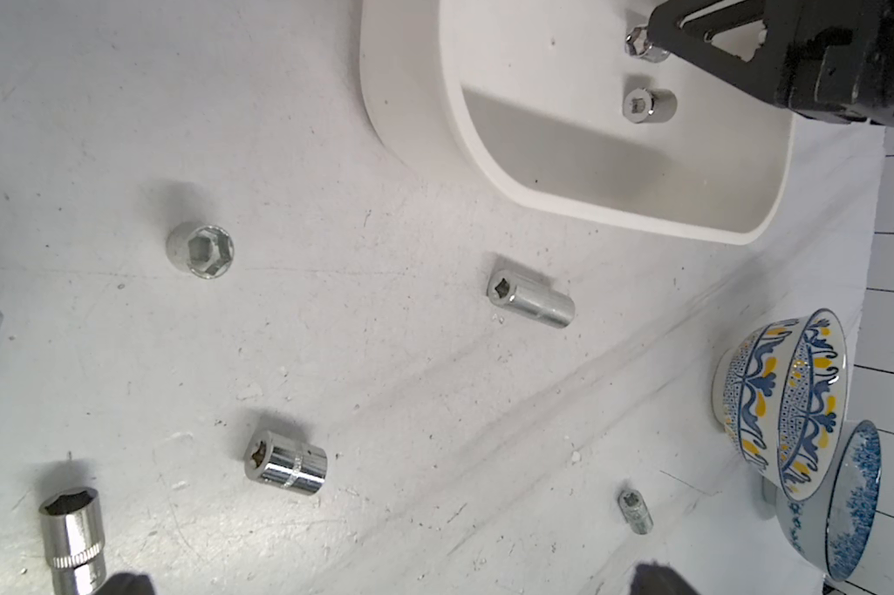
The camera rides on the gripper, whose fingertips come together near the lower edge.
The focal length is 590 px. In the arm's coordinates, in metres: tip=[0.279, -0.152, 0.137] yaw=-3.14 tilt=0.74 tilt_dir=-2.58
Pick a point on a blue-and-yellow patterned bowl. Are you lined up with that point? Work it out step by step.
Blue-and-yellow patterned bowl: at (780, 390)
Spot straight below the gripper: (141, 393)
Offset right in the image ≈ 0.362 m
Offset up in the image ≈ -0.055 m
Image right, in the arm's axes = (cos(yaw), sin(yaw)) = (cos(-3.14), sin(-3.14)) = (-1.000, -0.002)
Image up, in the arm's axes = (-sin(yaw), cos(yaw)) = (0.002, -1.000)
Move = offset right * image right + offset up * image up = 0.362 * (-1.000, -0.002) + (-0.055) * (0.002, -1.000) = (-0.362, 0.054) m
New position = tip + move = (0.279, -0.152) + (-0.362, 0.054) = (-0.083, -0.098) m
Length of the move = sqrt((-0.362)^2 + 0.054^2) = 0.366 m
Lined up (within 0.02 m)? 0.366 >= 0.02, so no
